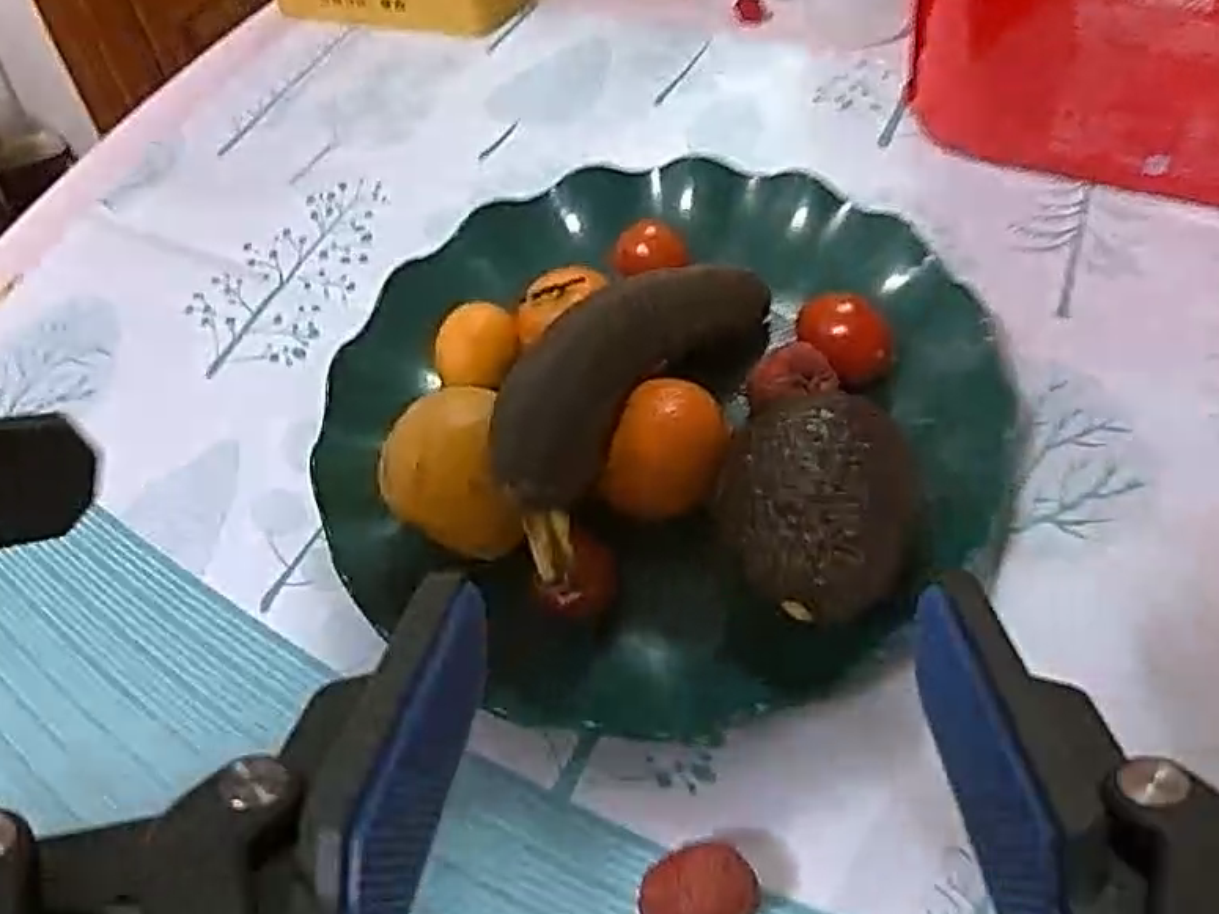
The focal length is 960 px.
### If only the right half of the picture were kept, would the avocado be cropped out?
no

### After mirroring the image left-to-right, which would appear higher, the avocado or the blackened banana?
the blackened banana

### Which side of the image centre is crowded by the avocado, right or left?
right

